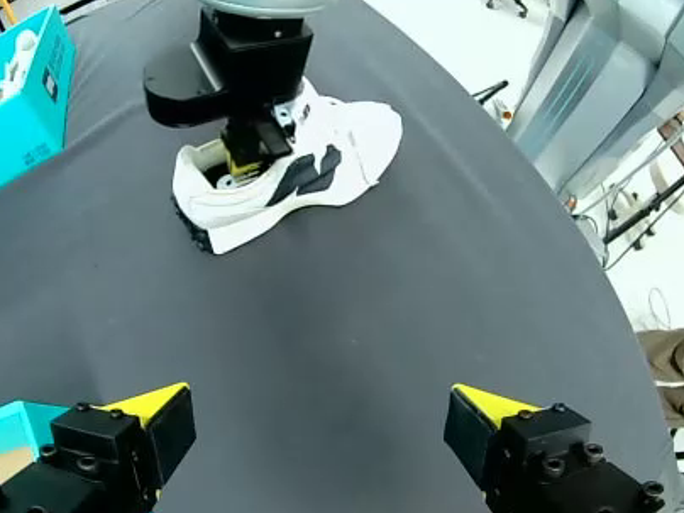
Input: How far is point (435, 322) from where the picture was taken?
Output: 0.376 m.
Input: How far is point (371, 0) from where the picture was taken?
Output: 2.032 m.
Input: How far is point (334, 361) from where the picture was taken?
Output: 0.348 m.
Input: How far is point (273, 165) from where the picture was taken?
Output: 0.333 m.
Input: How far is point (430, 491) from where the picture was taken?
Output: 0.301 m.
